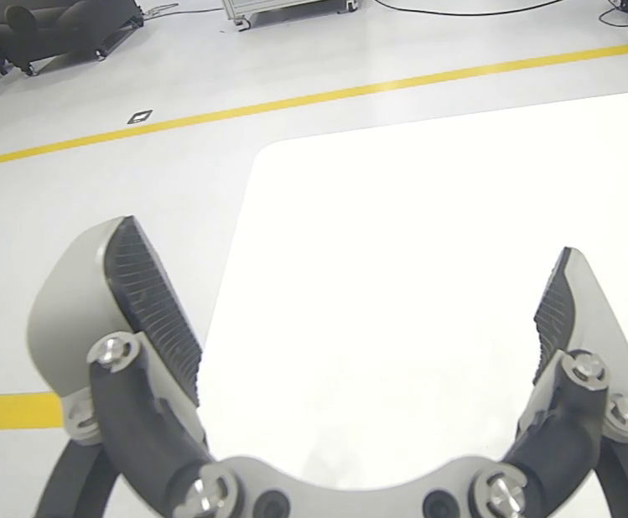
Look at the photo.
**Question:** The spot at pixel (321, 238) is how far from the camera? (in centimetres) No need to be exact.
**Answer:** 35cm

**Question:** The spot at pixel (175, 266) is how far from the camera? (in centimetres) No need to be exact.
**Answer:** 140cm

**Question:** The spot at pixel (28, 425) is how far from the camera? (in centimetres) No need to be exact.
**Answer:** 115cm

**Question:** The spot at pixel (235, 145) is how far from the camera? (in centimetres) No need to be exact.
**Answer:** 180cm

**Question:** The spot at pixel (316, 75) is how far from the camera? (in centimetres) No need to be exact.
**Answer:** 208cm

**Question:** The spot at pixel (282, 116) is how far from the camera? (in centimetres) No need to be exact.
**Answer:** 187cm

